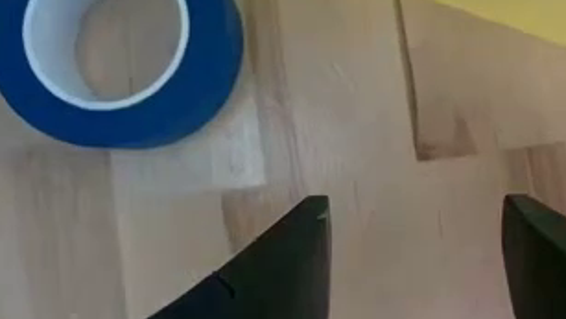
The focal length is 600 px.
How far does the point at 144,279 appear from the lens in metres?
0.180

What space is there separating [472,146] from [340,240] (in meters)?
0.047

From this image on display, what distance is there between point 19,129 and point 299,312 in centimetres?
13.5

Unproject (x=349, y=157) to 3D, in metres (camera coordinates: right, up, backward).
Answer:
(0.019, 0.001, -0.173)

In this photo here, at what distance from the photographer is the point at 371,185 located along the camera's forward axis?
0.172m

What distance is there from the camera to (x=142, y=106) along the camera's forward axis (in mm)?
156

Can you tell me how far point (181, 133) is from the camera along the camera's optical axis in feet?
0.556

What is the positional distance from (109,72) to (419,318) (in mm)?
114

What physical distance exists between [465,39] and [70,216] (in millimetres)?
125

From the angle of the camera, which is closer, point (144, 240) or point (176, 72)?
point (176, 72)

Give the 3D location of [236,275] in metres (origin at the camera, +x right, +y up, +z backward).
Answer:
(-0.005, -0.014, -0.077)

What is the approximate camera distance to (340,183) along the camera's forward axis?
17.3cm

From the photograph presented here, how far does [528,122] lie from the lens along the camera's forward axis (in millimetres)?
166

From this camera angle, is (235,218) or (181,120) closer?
(181,120)

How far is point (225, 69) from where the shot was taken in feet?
0.514

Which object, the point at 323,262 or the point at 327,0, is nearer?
the point at 323,262

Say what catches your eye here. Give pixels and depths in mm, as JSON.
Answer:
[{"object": "blue tape roll", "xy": [117, 26], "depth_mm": 183}]

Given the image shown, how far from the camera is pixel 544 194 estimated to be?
16.5 cm
